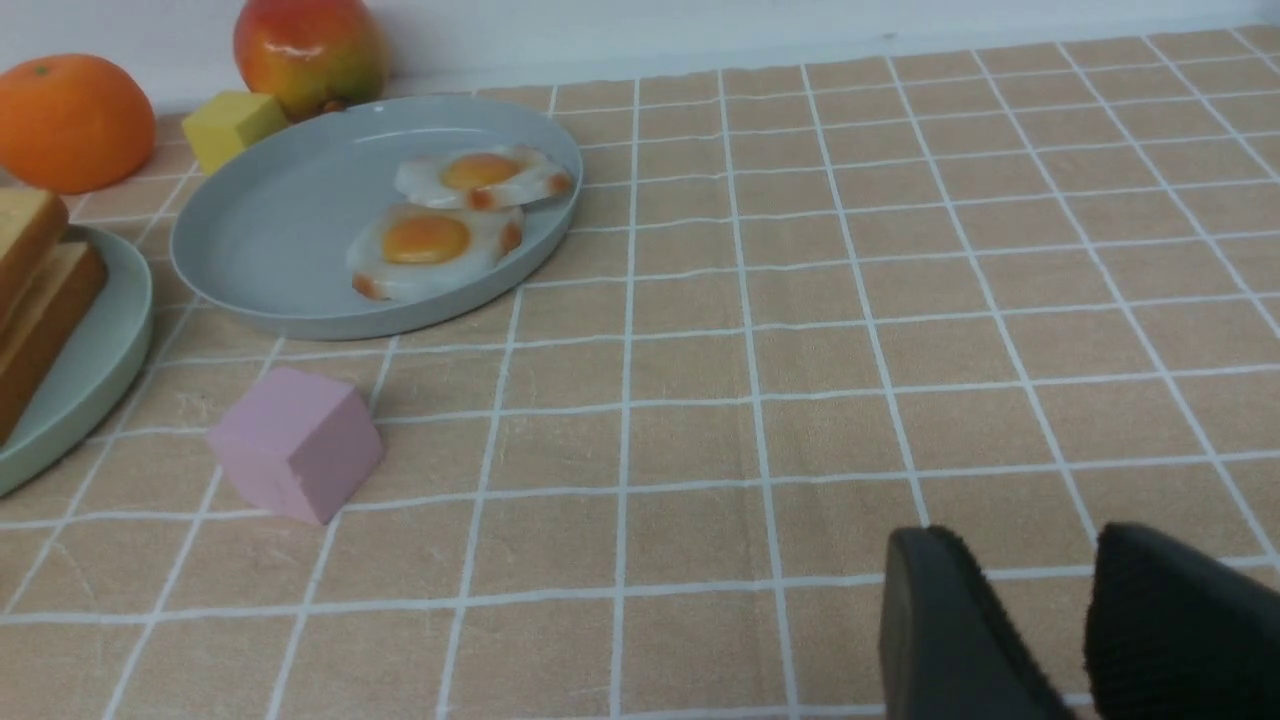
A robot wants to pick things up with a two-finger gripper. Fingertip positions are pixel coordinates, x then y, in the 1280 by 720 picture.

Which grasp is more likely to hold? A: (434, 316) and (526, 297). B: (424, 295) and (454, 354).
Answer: B

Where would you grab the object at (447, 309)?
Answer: [[254, 386], [367, 302]]

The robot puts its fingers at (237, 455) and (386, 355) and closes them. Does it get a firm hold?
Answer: No

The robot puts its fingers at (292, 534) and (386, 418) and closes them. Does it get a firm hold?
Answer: Yes

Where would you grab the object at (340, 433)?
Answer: [[222, 521], [384, 408]]

